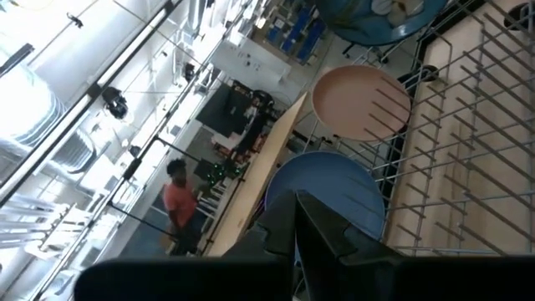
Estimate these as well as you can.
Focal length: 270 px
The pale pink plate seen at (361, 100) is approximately 19.2 cm in width.
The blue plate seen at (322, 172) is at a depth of 49.4 cm.
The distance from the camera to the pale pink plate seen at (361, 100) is 56.0 cm.
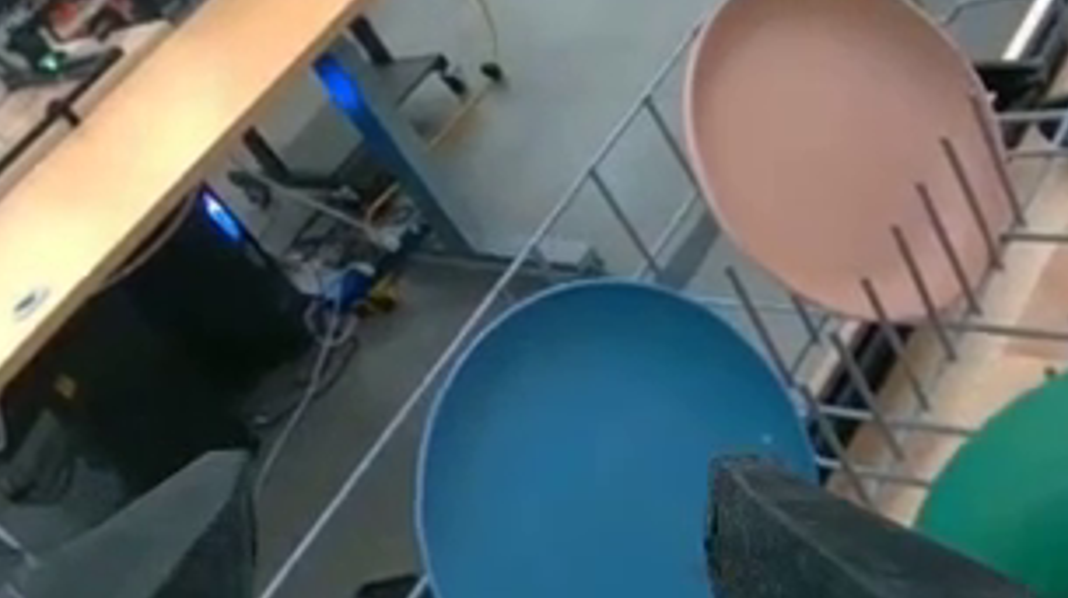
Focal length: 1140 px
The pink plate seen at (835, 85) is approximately 19.5 cm in width.
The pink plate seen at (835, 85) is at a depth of 60.2 cm.
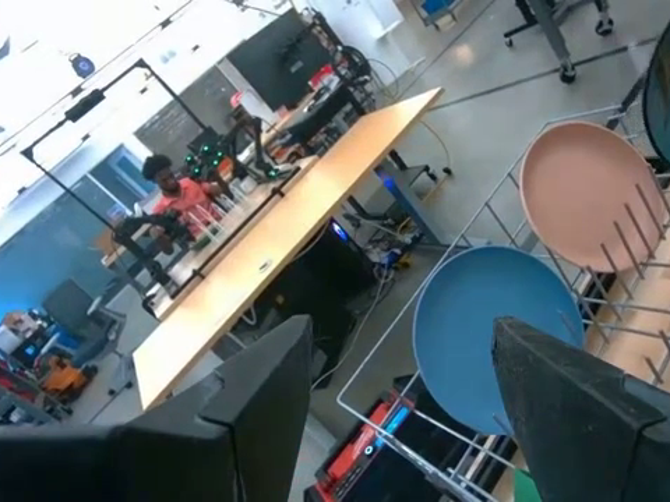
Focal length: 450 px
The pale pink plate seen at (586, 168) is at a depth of 57.4 cm.
